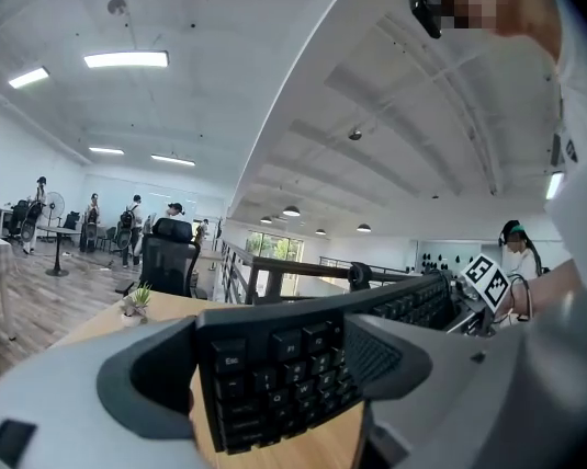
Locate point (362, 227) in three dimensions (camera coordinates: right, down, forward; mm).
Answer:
(2437, -251, 5694)

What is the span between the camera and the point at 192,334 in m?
0.083

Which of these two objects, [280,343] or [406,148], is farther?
[406,148]

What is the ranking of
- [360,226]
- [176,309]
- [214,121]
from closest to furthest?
1. [176,309]
2. [214,121]
3. [360,226]

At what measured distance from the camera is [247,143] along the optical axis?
12.511 feet

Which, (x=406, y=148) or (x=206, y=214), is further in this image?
(x=206, y=214)

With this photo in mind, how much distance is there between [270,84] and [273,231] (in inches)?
214.61

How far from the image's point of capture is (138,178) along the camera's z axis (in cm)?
353.5

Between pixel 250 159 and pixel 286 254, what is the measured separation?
5.521 m

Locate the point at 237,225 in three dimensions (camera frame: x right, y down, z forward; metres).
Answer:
(-2.324, -0.394, 6.594)

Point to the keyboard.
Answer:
(403, 305)

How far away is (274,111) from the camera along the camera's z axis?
3.725ft

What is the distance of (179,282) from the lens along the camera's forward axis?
1.198m

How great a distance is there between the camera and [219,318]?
89 mm

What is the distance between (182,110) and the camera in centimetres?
251.6

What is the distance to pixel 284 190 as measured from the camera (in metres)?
5.813

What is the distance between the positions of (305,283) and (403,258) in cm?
385.5

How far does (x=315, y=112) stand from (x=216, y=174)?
3.544m
